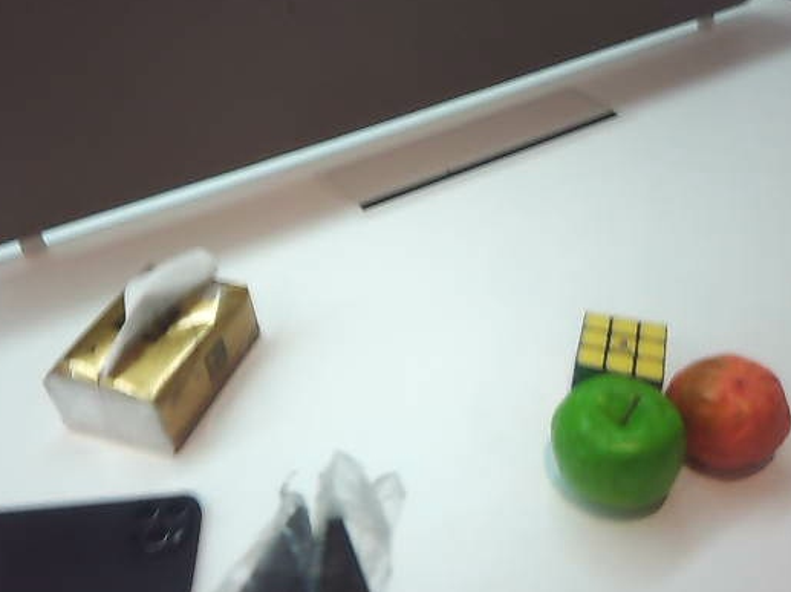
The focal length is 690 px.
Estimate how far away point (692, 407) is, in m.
0.445
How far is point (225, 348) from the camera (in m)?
0.549
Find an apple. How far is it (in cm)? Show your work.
Pixel: (618, 433)
Opposite edges: (596, 503), (637, 380)
Size in the image = √((637 - 596)² + (503 - 380)²) = 130 px
Real size ≈ 8.1 cm
Depth = focal length · real size / size in the image = 690 · 8.1 / 130 = 43.0 cm
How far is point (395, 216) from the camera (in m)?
0.734
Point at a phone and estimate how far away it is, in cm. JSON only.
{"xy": [112, 557], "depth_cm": 43.7}
